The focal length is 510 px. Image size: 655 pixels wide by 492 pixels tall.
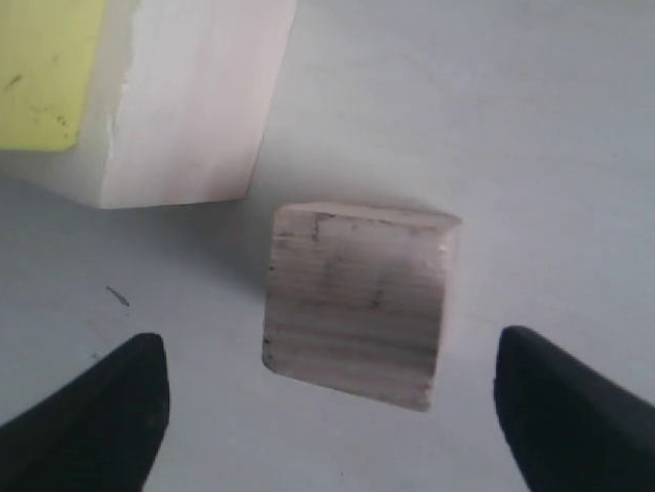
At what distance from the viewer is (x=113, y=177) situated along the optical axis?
13.3 cm

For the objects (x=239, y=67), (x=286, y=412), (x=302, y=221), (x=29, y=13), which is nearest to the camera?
(x=29, y=13)

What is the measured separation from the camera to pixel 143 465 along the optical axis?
108 mm

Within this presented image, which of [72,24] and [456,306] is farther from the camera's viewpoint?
[456,306]

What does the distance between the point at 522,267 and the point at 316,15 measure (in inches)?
4.64

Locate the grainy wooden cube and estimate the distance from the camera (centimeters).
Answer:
(359, 302), 14.3 centimeters

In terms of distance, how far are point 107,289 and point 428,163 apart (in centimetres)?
15.3

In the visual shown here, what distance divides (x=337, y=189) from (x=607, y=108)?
94 millimetres

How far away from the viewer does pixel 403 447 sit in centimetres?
19.9

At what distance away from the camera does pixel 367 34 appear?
0.603 feet

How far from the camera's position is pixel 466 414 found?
19.0 cm

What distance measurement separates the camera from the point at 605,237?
0.170 m

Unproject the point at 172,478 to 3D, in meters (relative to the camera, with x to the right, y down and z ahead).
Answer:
(-0.070, 0.104, 0.236)

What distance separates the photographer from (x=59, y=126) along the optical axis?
0.406 ft

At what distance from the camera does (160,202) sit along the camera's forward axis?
155mm

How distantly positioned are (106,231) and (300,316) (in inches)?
4.93

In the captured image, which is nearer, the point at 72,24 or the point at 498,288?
the point at 72,24

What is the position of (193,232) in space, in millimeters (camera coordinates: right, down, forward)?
(-56, -6, 216)
